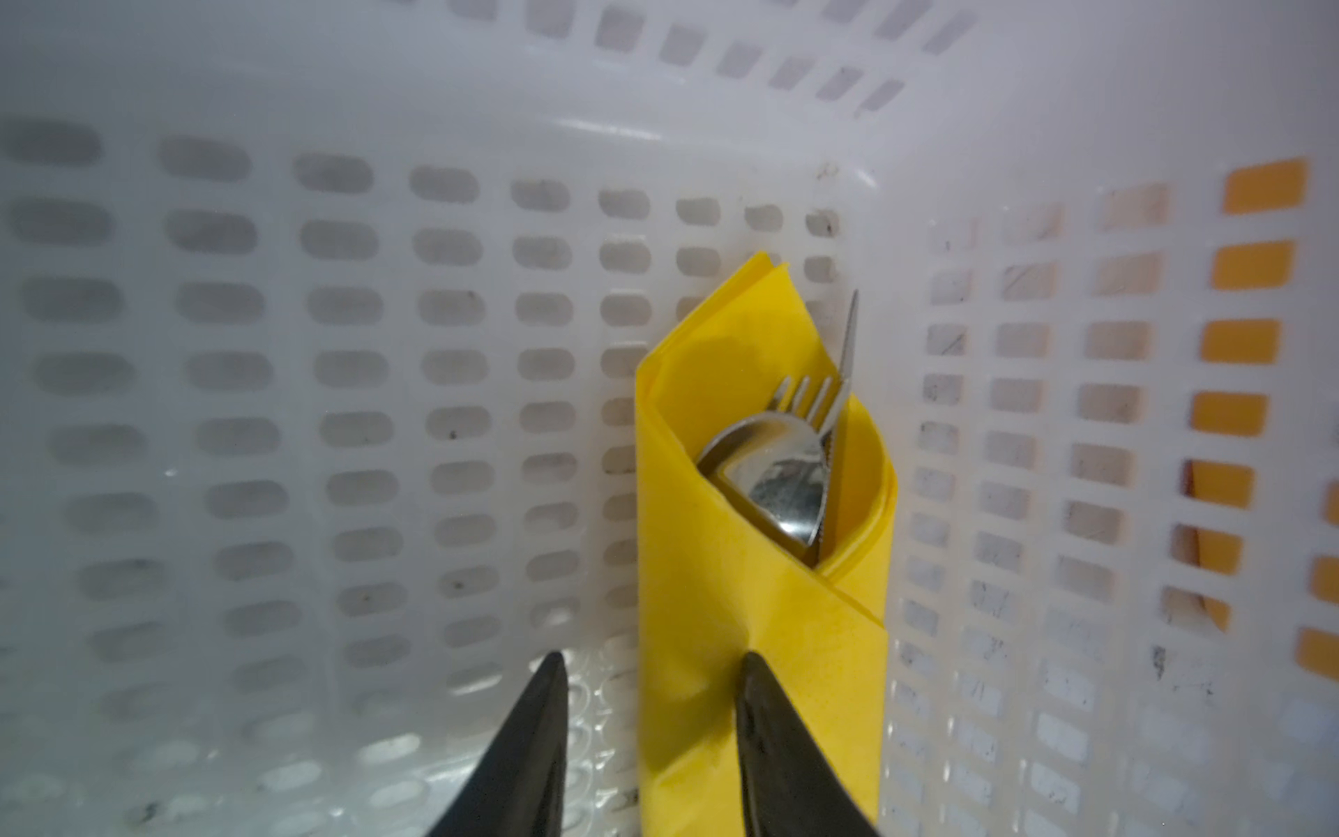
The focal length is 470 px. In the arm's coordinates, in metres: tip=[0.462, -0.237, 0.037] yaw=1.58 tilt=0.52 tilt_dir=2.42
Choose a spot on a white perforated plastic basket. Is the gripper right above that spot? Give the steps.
White perforated plastic basket: pixel (434, 290)
Where the gripper would land: (653, 685)
Gap right in the image ≈ -0.037 m
Gap up in the image ≈ 0.072 m
Image right, in the arm's axes = (cos(yaw), sin(yaw)) = (cos(1.58), sin(1.58)) = (-0.009, 1.000)
Image up, in the arm's axes = (-sin(yaw), cos(yaw)) = (-1.000, -0.009)
Move = gap right * image right + gap up * image up = -0.037 * (-0.009, 1.000) + 0.072 * (-1.000, -0.009) = (-0.072, -0.038) m
Target = tip + move = (0.462, -0.237) + (-0.072, -0.038) = (0.390, -0.275) m
Length of the move = sqrt((-0.072)^2 + (-0.038)^2) = 0.081 m
Lined up (within 0.02 m)? 0.081 >= 0.02, so no
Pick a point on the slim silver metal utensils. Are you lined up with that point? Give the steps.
Slim silver metal utensils: pixel (783, 464)
Where the gripper would land: (653, 685)
Gap right in the image ≈ 0.026 m
Gap up in the image ≈ 0.041 m
Image right, in the arm's axes = (cos(yaw), sin(yaw)) = (cos(1.58), sin(1.58)) = (-0.009, 1.000)
Image up, in the arm's axes = (-sin(yaw), cos(yaw)) = (-1.000, -0.009)
Move = gap right * image right + gap up * image up = 0.026 * (-0.009, 1.000) + 0.041 * (-1.000, -0.009) = (-0.041, 0.026) m
Target = tip + move = (0.462, -0.237) + (-0.041, 0.026) = (0.421, -0.211) m
Length of the move = sqrt((-0.041)^2 + 0.026^2) = 0.049 m
Lined up (within 0.02 m)? 0.049 >= 0.02, so no
